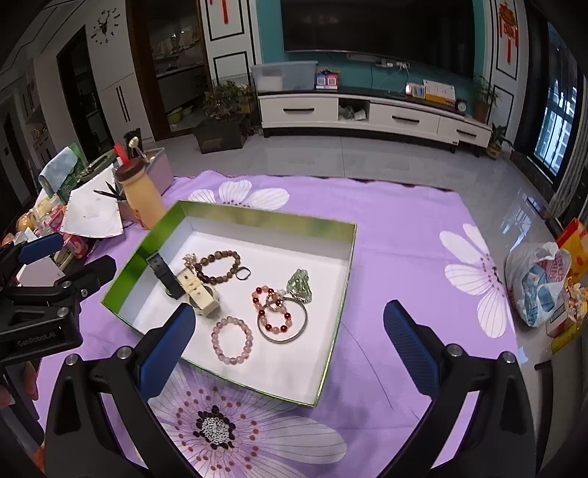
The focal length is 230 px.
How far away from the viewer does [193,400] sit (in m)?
0.193

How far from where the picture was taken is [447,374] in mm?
54

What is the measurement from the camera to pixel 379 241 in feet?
1.112

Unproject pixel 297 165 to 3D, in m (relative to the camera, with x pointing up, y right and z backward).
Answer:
(0.476, 0.041, -1.411)

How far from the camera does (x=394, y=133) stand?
1.556 metres

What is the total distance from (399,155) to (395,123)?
0.279 metres

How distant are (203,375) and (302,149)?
1.584 meters

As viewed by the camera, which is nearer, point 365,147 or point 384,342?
point 384,342

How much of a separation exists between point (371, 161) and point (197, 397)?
1.553 m

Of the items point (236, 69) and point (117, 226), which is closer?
point (117, 226)

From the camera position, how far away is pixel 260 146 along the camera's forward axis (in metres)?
1.646

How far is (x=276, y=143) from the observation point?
5.437ft

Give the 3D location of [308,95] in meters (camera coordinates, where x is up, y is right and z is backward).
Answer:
(1.055, 0.130, -1.421)

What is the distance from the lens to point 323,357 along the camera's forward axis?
0.740ft

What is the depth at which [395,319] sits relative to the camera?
0.313 ft

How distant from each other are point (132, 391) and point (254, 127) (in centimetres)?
204.6

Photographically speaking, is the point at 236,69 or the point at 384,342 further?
the point at 236,69
